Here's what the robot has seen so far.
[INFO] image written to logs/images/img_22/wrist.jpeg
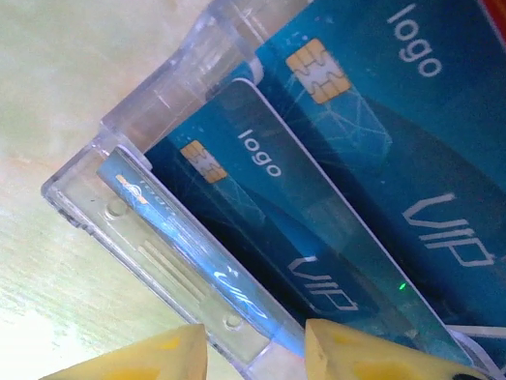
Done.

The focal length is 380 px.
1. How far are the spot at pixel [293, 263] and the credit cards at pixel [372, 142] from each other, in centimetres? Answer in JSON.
{"result_cm": 3.9}
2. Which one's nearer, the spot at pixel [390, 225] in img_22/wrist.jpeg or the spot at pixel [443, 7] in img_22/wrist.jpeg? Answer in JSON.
{"result": "spot at pixel [443, 7] in img_22/wrist.jpeg"}
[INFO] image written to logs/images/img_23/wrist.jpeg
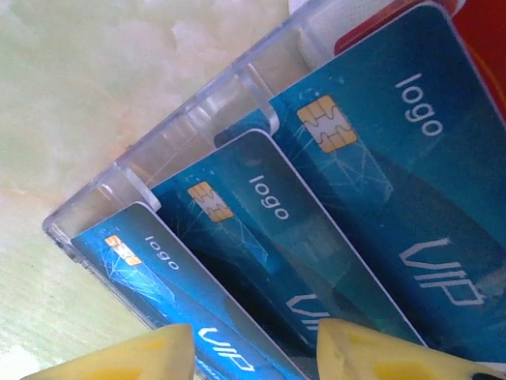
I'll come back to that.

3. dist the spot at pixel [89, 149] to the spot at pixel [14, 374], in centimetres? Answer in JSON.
{"result_cm": 7.8}
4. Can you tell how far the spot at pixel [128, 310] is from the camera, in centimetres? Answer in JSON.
{"result_cm": 13.2}
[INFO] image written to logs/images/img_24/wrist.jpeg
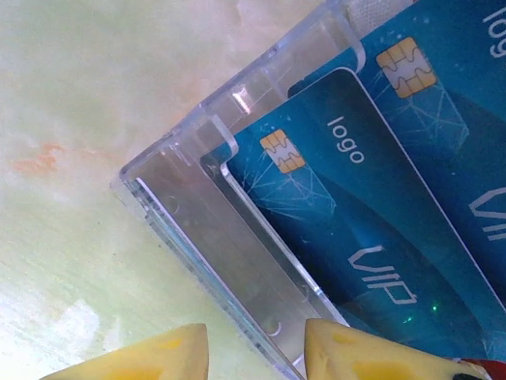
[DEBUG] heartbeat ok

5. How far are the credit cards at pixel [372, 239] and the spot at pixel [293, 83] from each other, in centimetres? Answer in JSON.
{"result_cm": 4.4}
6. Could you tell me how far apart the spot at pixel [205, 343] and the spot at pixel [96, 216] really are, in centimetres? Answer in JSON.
{"result_cm": 6.3}
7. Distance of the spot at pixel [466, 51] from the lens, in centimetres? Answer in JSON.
{"result_cm": 7.1}
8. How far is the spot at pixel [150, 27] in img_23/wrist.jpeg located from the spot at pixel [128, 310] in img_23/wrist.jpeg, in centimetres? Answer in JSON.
{"result_cm": 9.9}
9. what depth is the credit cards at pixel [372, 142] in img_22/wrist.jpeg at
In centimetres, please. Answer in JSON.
{"result_cm": 7.4}
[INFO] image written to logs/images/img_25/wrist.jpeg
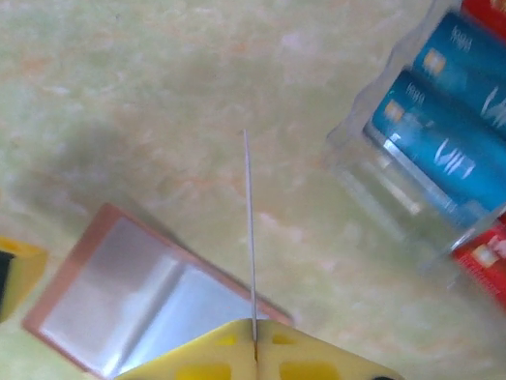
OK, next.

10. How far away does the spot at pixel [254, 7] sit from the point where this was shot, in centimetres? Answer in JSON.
{"result_cm": 32.7}
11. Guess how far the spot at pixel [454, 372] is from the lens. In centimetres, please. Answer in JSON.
{"result_cm": 21.8}
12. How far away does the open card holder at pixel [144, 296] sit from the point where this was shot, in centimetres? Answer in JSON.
{"result_cm": 26.8}
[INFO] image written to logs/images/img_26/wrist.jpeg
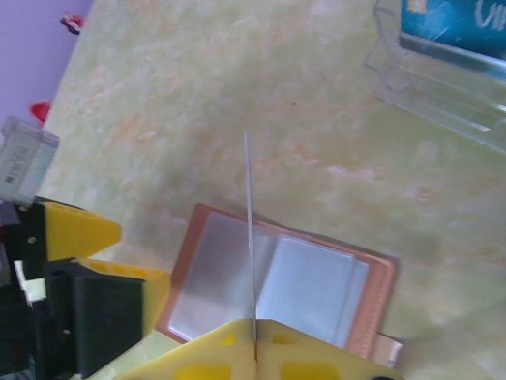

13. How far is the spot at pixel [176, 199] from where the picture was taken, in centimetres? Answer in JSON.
{"result_cm": 35.4}
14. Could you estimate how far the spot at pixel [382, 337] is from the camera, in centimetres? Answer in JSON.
{"result_cm": 21.1}
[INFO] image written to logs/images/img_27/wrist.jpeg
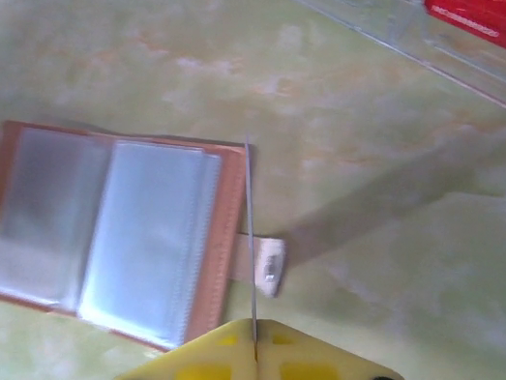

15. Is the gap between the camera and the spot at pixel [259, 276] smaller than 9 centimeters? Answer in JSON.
{"result": false}
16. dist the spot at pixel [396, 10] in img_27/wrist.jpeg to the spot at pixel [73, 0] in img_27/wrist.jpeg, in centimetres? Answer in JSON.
{"result_cm": 20.8}
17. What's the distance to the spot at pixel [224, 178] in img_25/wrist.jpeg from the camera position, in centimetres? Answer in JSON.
{"result_cm": 28.4}
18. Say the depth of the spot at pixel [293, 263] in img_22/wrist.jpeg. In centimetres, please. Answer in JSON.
{"result_cm": 9.8}
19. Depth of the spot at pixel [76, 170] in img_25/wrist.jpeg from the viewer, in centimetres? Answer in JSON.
{"result_cm": 31.4}
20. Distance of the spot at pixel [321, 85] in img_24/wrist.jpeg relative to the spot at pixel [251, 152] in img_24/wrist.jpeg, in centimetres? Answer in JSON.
{"result_cm": 2.9}
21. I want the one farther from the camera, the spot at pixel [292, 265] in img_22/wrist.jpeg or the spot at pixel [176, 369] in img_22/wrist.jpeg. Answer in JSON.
{"result": "spot at pixel [292, 265] in img_22/wrist.jpeg"}
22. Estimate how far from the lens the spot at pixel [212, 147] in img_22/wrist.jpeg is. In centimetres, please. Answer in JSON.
{"result_cm": 8.2}
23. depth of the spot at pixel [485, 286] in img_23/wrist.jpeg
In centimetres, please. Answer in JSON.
{"result_cm": 8.1}
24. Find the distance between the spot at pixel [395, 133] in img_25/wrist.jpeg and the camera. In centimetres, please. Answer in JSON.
{"result_cm": 22.7}
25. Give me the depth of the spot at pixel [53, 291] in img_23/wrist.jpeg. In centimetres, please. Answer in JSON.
{"result_cm": 12.3}
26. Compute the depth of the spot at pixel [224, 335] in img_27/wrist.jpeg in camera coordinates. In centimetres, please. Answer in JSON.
{"result_cm": 8.2}
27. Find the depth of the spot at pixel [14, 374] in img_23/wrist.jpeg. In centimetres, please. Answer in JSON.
{"result_cm": 12.1}
